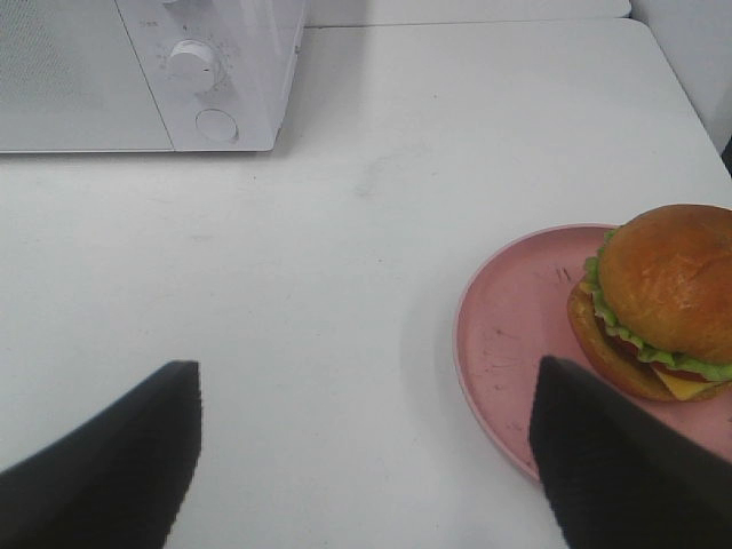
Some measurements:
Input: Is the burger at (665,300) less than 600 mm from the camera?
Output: Yes
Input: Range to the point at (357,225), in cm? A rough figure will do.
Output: 48 cm
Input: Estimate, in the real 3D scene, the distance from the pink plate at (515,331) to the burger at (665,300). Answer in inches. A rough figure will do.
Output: 4 in
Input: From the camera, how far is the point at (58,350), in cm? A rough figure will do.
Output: 42 cm
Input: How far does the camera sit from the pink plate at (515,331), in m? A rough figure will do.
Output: 0.40 m
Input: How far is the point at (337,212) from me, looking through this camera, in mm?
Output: 491 mm
